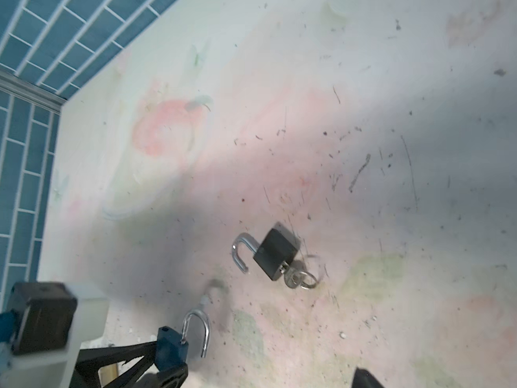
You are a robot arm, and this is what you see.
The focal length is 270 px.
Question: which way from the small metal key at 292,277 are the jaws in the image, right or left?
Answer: Left

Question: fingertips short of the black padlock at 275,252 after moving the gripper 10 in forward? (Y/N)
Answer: N

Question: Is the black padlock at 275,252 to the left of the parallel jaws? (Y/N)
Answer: N

